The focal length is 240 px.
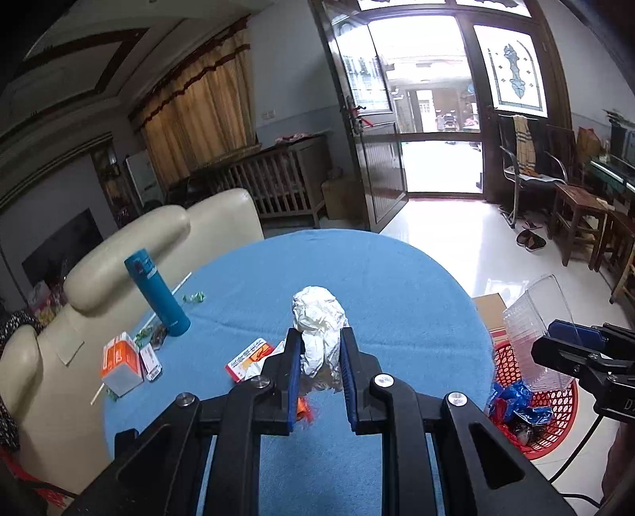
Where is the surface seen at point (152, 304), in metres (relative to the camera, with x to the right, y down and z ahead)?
(-0.370, 0.071, 0.454)

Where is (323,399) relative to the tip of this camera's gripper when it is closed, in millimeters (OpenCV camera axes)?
(10, 147, 186)

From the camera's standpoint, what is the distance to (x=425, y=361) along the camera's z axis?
32.4 centimetres

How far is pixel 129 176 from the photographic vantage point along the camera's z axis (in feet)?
10.337

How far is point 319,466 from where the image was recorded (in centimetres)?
23.2

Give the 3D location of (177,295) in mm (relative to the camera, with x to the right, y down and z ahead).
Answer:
(-432, 72, 666)

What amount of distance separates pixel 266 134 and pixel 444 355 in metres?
2.936

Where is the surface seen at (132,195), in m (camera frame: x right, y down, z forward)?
(-3.395, -1.413, 3.381)

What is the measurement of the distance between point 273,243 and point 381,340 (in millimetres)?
528

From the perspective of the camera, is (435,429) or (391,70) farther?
(391,70)

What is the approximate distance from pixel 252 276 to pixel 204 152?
3184mm

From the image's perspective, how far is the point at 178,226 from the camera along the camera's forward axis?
734mm

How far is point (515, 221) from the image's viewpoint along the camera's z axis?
1.498 metres

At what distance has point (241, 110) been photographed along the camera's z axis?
2.378 metres

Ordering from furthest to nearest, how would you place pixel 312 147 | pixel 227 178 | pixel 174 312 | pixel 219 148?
pixel 219 148 → pixel 227 178 → pixel 312 147 → pixel 174 312

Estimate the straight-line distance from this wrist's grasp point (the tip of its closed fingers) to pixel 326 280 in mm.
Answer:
428

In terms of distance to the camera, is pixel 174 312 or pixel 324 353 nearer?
pixel 324 353

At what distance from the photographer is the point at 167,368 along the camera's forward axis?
1.386 ft

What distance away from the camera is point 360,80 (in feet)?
4.627

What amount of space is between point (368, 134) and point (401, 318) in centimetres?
163.0

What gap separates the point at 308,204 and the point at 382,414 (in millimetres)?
2217

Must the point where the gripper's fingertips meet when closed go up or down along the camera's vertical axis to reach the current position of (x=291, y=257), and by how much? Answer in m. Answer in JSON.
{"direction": "up", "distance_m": 0.078}

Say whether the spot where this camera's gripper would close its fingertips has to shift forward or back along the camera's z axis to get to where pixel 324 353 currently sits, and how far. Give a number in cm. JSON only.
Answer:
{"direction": "back", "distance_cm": 2.6}

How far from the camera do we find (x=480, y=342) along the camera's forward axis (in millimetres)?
315

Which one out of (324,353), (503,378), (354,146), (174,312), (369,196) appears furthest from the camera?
(369,196)

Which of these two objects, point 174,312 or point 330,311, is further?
point 174,312

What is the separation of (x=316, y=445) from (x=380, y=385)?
0.261 m
